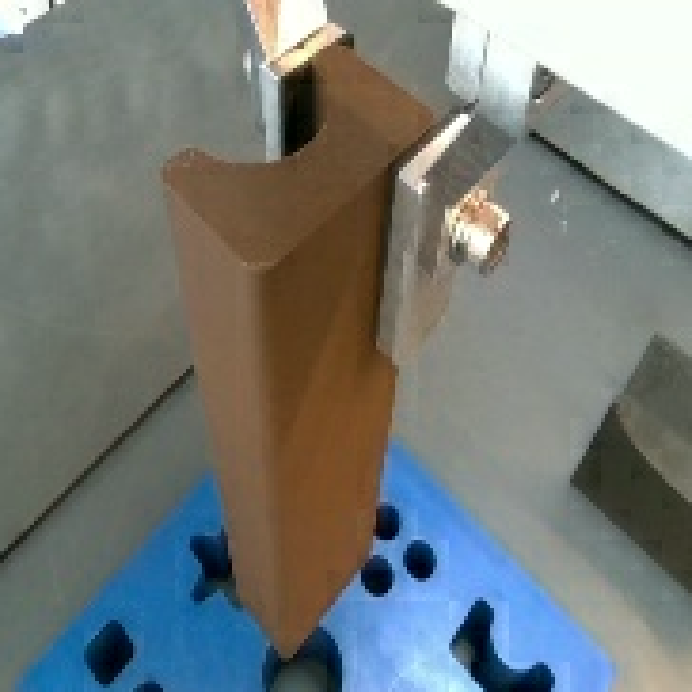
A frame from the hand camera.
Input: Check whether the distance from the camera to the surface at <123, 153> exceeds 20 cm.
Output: Yes
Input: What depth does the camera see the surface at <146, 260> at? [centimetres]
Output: Approximately 42.9 cm.
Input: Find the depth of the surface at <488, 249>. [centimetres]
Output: It's about 11.8 cm away.
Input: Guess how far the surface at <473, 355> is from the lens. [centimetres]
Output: Somewhere near 48.4 cm.
